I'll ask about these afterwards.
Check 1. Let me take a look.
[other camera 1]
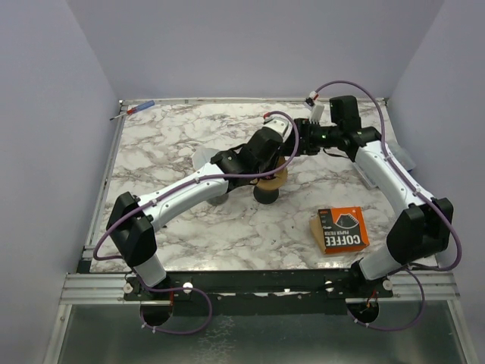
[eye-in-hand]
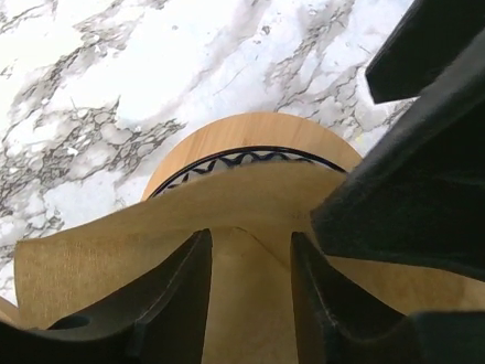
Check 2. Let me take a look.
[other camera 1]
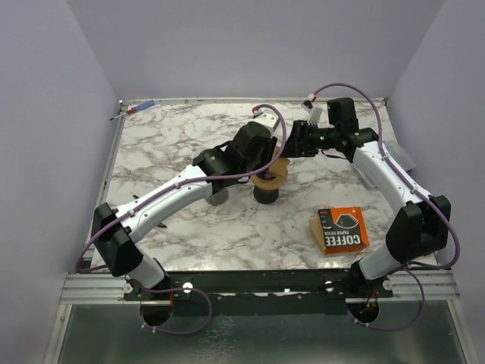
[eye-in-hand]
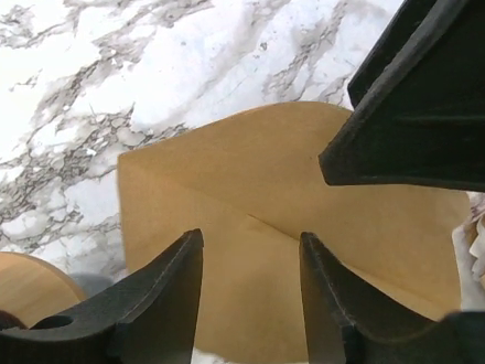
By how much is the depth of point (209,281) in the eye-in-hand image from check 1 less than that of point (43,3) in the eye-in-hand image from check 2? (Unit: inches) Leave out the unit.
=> 10.1
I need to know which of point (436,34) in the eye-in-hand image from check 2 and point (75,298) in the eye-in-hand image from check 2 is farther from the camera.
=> point (75,298) in the eye-in-hand image from check 2
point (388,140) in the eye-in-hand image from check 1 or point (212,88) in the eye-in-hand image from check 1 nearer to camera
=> point (388,140) in the eye-in-hand image from check 1
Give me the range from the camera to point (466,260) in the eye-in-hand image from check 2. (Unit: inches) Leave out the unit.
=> 14.8
